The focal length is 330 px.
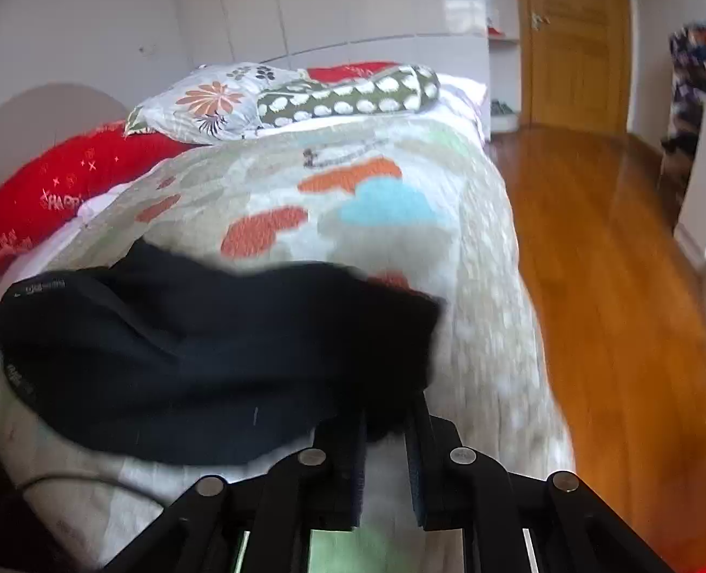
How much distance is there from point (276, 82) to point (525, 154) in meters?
1.471

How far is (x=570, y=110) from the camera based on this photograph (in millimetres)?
1872

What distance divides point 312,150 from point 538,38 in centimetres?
230.7

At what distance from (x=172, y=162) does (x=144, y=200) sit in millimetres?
215

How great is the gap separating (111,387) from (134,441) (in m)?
0.043

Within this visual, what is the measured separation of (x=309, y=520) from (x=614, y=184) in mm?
2006

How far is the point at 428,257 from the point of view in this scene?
0.899 feet

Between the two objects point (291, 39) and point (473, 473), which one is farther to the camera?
point (291, 39)

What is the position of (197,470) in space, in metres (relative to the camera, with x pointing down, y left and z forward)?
(0.106, 0.094, 0.160)

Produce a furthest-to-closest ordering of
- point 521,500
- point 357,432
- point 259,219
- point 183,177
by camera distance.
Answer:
point 183,177 > point 259,219 > point 357,432 > point 521,500

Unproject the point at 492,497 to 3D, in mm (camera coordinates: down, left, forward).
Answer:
(46, -30, 57)

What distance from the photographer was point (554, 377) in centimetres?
68.8

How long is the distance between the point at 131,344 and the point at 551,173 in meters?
1.822

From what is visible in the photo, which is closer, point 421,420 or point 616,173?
point 421,420

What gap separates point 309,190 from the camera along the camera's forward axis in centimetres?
37.8

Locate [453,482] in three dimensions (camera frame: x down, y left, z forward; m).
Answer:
(0.047, -0.024, 0.067)

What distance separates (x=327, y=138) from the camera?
1.762 feet

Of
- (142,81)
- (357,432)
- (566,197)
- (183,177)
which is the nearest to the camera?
(357,432)

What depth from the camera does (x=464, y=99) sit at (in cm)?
88.9

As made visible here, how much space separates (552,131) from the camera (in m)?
1.933

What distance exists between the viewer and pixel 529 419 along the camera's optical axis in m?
0.170

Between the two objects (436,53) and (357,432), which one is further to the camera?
(436,53)

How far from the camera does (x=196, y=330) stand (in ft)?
0.660
